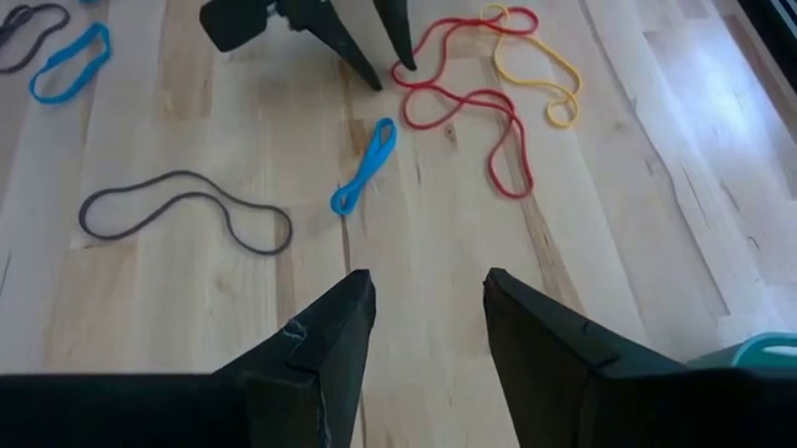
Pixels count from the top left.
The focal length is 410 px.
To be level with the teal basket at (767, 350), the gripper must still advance 70 mm.
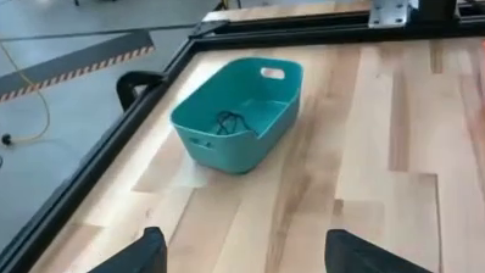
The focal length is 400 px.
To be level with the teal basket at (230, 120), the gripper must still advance 394 mm.
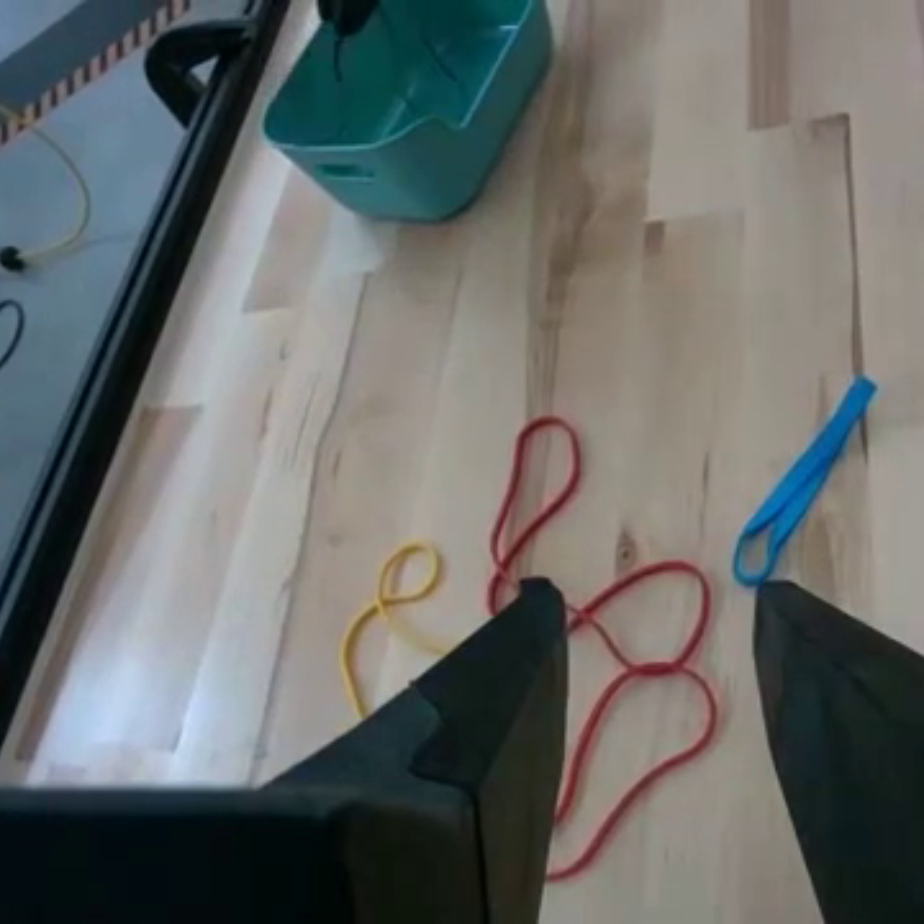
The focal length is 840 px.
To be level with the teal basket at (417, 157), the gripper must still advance 298 mm.
